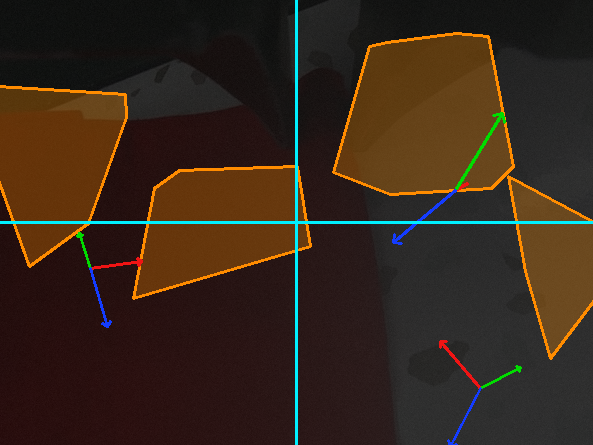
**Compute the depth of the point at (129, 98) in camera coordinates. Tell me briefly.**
18.9 centimeters from the camera.

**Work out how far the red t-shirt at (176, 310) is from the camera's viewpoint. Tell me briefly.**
Somewhere near 15.2 centimeters.

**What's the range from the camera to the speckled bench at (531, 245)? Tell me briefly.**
It's about 12.5 centimeters away.

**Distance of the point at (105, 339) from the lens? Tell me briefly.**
I'd say 16.0 centimeters.

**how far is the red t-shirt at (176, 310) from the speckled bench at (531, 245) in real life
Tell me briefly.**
Close to 12.0 centimeters.

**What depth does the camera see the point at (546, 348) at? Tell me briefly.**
11.9 centimeters from the camera.

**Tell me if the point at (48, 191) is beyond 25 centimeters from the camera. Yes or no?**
No

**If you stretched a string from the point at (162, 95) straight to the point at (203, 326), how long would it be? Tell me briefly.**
Best guess: 10.2 centimeters.

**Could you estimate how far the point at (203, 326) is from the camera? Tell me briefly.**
That's 14.8 centimeters.

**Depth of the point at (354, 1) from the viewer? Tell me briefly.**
16.2 centimeters, roughly.

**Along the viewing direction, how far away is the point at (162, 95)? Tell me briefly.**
18.3 centimeters or so.

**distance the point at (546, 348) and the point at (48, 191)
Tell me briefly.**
Looks like 18.6 centimeters.

